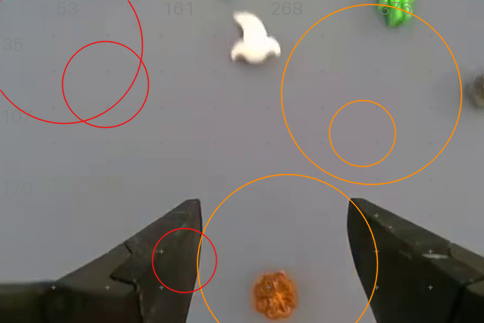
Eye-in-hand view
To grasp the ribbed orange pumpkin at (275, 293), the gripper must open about 2.3 cm.
